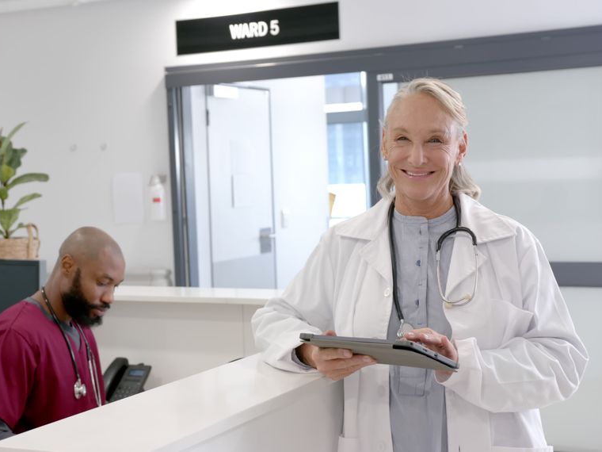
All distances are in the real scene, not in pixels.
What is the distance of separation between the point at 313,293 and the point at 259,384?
0.32 m

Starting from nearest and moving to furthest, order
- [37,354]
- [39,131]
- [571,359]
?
[571,359]
[37,354]
[39,131]

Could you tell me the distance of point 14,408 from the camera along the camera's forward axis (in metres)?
2.01

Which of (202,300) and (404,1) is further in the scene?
(404,1)

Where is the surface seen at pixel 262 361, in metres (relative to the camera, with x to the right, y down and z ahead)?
(-0.09, 0.31, 1.74)

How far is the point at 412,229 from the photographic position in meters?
1.74

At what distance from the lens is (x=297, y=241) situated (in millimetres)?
6391

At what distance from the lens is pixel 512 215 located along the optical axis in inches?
173

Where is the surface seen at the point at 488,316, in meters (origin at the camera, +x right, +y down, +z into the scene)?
(0.39, 0.19, 1.58)

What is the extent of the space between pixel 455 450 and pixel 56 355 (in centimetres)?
120

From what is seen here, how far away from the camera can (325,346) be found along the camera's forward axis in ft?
4.71

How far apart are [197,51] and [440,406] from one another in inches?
150

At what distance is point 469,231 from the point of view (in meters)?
1.64

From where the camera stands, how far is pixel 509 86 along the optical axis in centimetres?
431

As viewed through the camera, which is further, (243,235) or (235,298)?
(243,235)

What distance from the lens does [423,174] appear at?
1.67 m

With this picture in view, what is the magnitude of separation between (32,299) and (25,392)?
1.05 ft

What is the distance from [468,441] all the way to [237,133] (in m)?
4.34

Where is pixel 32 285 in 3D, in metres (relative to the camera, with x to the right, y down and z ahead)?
(-1.03, 0.23, 2.90)

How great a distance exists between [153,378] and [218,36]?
2460mm

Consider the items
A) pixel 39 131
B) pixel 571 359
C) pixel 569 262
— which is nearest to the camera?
pixel 571 359

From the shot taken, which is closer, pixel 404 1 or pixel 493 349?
pixel 493 349

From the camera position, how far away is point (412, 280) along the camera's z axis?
5.53 ft
